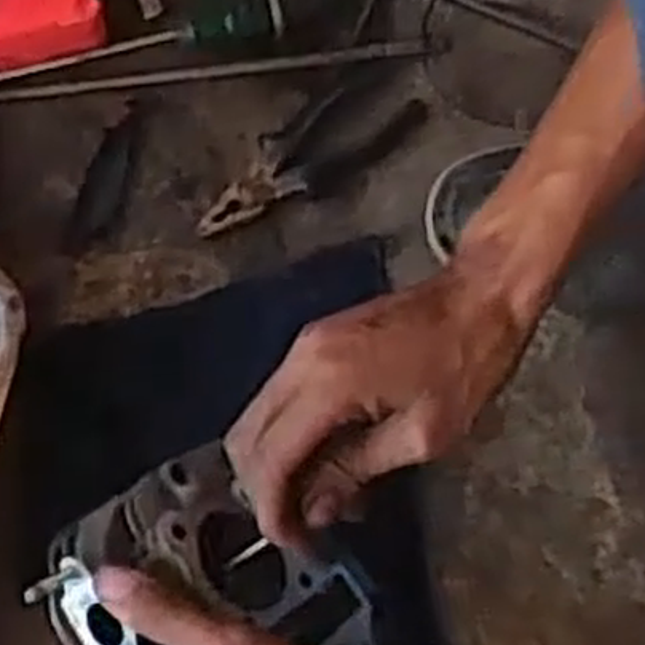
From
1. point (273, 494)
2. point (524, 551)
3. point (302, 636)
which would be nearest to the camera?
point (273, 494)

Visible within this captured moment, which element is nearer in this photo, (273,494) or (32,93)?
(273,494)

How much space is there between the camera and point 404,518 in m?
0.700

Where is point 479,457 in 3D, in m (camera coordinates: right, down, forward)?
(0.089, 0.076, 0.706)

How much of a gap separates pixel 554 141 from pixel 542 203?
0.030 m

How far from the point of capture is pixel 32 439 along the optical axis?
0.703m

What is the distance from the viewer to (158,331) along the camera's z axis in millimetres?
718

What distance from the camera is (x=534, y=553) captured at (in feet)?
2.289

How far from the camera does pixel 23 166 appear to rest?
732mm

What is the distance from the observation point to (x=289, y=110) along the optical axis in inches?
29.42

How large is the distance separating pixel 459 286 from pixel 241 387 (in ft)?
0.712

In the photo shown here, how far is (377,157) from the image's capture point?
741 millimetres

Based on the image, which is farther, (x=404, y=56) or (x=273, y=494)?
(x=404, y=56)

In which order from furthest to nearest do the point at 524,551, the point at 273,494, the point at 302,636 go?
the point at 524,551, the point at 302,636, the point at 273,494

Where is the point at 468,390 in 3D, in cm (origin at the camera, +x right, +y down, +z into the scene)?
(6.2, 2.8, 52.4)

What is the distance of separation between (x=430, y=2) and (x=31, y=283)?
12.02 inches

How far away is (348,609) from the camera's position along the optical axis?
59.1 centimetres

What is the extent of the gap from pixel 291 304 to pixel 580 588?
0.741 feet

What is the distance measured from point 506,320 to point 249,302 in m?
0.229

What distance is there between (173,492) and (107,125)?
0.272 meters

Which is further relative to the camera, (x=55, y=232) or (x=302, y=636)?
(x=55, y=232)

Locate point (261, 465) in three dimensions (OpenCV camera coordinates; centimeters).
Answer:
(-2.6, 6.0, 52.1)

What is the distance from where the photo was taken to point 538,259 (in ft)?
1.743
